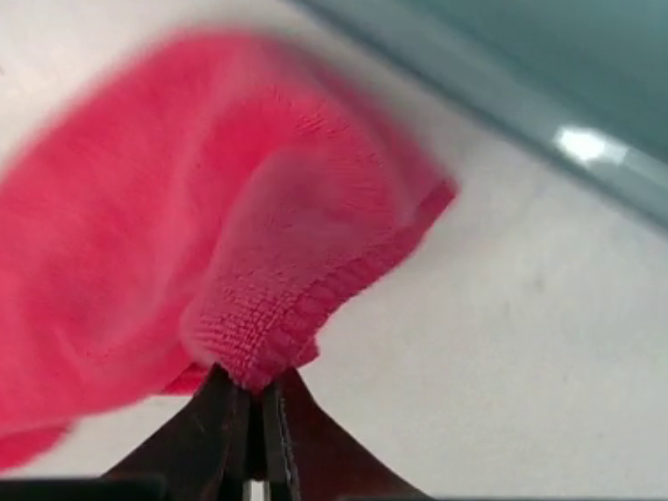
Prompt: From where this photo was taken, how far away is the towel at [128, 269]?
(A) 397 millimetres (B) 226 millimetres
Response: (B)

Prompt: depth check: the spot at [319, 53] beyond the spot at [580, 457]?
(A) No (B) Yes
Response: (A)

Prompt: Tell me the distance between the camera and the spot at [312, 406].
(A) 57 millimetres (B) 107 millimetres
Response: (B)

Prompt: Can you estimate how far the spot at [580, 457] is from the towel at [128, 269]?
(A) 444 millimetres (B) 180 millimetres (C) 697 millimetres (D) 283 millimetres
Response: (B)

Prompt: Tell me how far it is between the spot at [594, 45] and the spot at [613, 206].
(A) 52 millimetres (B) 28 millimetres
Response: (A)

